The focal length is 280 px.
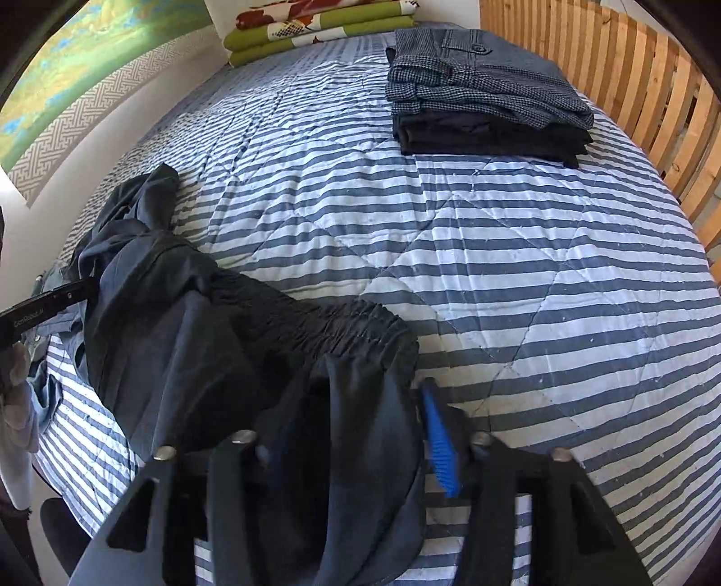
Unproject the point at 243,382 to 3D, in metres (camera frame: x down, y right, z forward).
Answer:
(0.033, -0.053, 0.116)

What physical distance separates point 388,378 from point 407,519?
0.059m

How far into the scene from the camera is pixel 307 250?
0.609 feet

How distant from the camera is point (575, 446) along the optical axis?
0.104 metres

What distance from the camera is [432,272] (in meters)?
0.162

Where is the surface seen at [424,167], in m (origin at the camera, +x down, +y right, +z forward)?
(-0.116, 0.052, 0.200)

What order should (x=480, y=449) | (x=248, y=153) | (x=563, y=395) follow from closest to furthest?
(x=480, y=449) < (x=563, y=395) < (x=248, y=153)

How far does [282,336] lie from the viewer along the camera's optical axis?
0.139m

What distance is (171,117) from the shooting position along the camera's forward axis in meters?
0.562

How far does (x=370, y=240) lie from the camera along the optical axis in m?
0.179

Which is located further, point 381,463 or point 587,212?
point 587,212

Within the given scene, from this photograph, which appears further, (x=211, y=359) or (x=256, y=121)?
(x=256, y=121)

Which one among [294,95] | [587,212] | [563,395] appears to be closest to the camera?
[563,395]

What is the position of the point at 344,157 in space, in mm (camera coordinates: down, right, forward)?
(-137, -14, 222)

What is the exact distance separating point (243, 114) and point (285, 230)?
32.8 cm

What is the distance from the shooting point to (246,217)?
21.6 cm

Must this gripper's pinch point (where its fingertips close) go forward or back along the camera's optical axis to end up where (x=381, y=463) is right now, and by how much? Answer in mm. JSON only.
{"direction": "back", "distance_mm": 38}

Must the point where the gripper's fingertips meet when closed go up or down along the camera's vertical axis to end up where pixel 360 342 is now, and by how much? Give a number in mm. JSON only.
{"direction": "up", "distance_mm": 22}

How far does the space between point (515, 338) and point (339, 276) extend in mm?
111

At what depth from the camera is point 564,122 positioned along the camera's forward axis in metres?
0.150

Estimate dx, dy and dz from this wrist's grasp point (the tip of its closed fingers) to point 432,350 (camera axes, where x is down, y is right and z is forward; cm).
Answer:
(-1.6, 3.7, 1.4)

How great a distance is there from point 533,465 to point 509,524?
0.081 ft

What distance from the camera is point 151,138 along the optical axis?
19.38 inches

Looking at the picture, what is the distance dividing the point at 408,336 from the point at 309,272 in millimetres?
81

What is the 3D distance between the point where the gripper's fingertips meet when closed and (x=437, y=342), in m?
0.047

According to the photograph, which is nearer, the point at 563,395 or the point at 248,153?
the point at 563,395

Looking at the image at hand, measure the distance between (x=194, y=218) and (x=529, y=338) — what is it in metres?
0.301
